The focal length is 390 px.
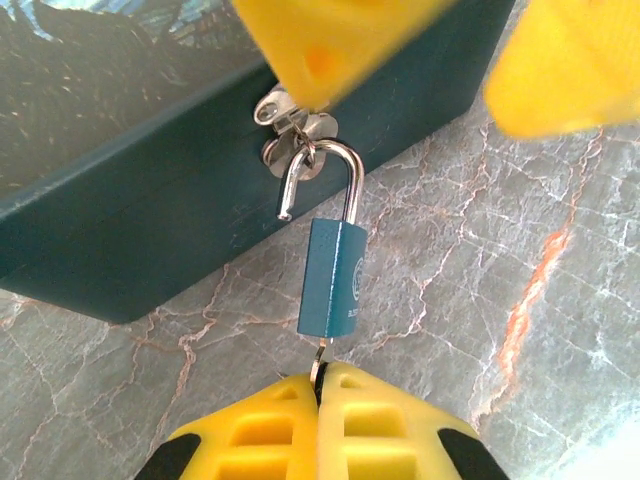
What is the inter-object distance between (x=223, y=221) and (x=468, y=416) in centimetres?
9.4

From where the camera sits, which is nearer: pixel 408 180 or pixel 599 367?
pixel 599 367

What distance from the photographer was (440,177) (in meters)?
0.148

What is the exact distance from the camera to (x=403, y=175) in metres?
0.149

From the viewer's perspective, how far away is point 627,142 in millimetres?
147

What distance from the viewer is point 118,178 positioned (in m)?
0.078

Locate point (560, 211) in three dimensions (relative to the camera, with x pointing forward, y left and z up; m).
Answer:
(0.139, -0.088, 0.011)

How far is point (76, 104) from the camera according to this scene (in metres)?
0.078

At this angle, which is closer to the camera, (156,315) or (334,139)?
(334,139)

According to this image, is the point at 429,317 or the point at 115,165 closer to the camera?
the point at 115,165

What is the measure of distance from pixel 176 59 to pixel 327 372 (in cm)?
7.4

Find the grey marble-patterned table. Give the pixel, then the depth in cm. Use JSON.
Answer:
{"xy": [500, 300], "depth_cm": 12.9}

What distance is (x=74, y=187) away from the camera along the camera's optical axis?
74 mm

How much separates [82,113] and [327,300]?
6.2 cm

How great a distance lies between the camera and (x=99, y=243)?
0.091 metres

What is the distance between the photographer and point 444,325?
0.128 metres

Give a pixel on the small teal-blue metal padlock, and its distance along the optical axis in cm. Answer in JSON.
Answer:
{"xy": [333, 280], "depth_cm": 8.2}

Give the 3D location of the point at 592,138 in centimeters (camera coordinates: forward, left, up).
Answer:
(14.9, -10.6, 3.9)

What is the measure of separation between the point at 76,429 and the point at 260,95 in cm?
12.0

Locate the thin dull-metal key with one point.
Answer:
[317,358]

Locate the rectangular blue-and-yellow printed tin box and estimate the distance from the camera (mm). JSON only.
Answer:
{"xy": [150, 220], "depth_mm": 95}
